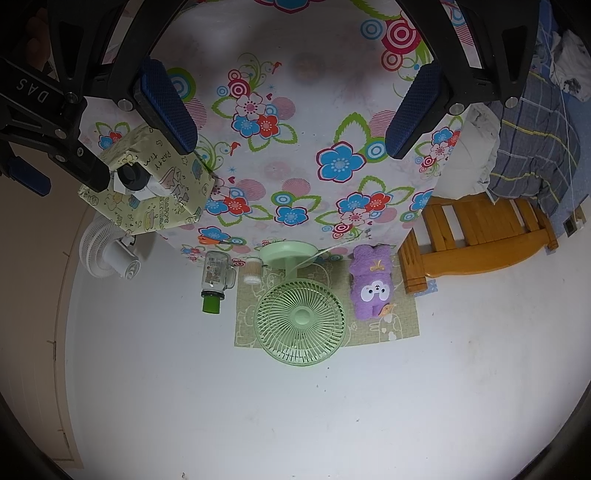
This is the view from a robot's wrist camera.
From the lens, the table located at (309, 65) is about 0.226 meters away.
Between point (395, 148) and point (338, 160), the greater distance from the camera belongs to point (338, 160).
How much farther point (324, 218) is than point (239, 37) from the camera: 0.328 meters.
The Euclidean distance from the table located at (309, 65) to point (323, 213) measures 0.325 meters.
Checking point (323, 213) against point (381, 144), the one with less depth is point (381, 144).
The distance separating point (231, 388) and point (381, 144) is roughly 0.777 meters.
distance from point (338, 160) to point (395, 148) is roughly 0.274 meters
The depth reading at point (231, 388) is 0.564 meters.
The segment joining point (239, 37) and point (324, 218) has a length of 0.406 meters.
